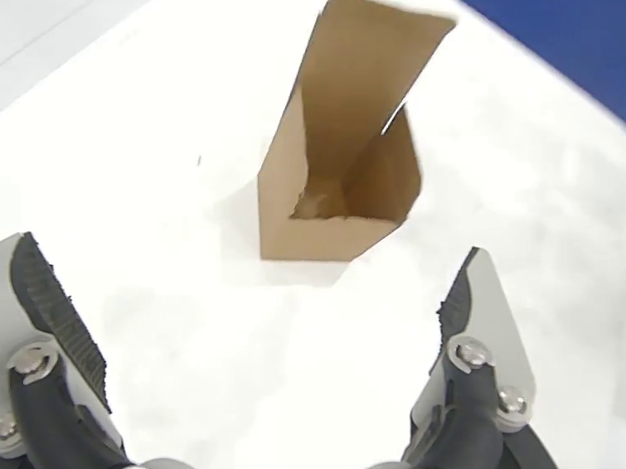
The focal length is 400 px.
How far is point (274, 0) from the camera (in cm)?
44.1
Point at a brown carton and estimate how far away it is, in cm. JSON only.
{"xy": [338, 175], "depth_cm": 35.7}
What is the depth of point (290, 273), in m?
0.33
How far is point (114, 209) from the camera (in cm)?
30.8
